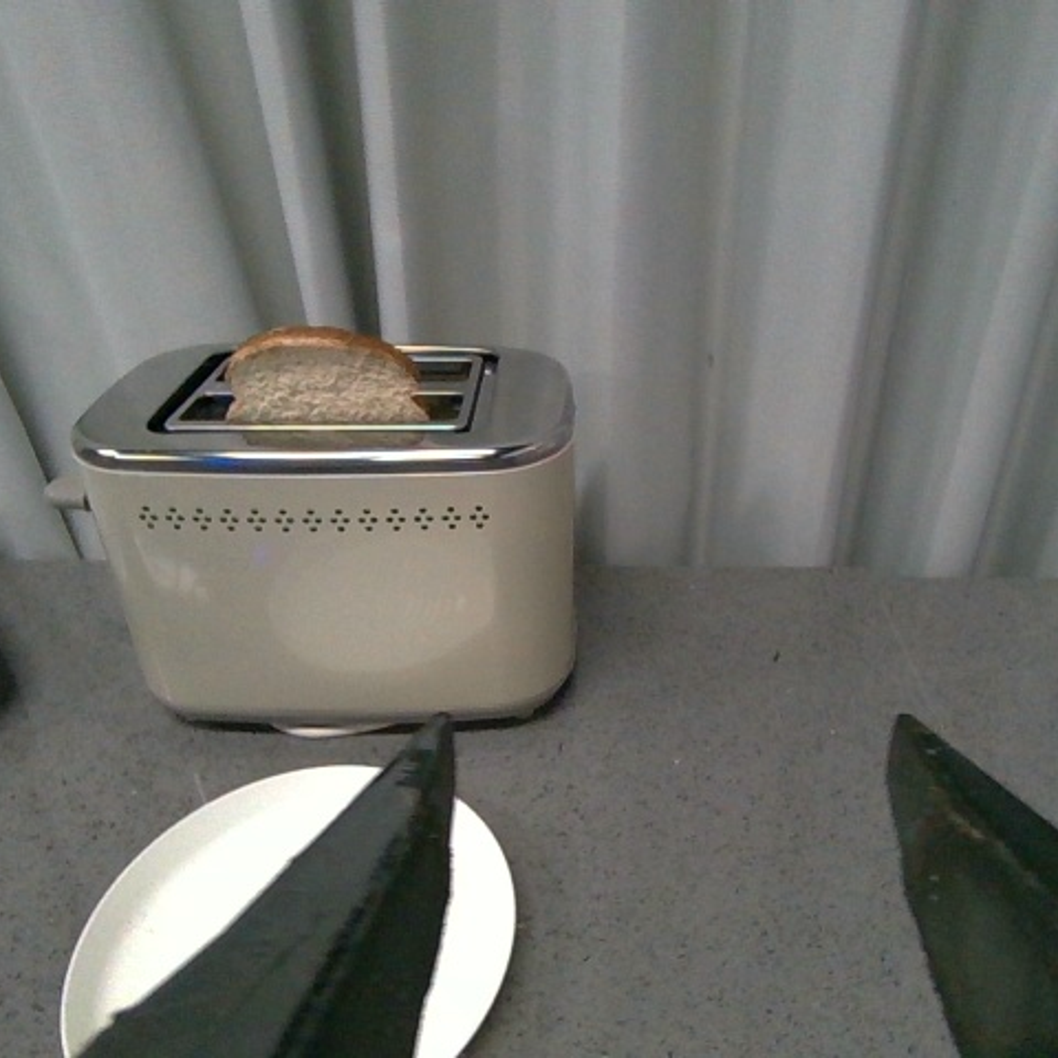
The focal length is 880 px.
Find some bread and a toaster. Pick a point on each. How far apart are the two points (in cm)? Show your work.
Bread: at (296, 375), depth ≈ 42.3 cm
Toaster: at (320, 574), depth ≈ 44.1 cm
Offset in the image plane ≈ 9.7 cm
Depth offset = 44.1 − 42.3 = 1.8 cm
Straight-line distance = √(offset in the image plane² + depth offset²) = √(9.7² + 1.8²) = 9.9 cm
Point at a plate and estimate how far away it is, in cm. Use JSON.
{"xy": [201, 871], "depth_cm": 41.9}
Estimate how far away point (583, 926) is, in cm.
40.0
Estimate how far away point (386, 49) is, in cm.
51.2
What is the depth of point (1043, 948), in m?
0.071
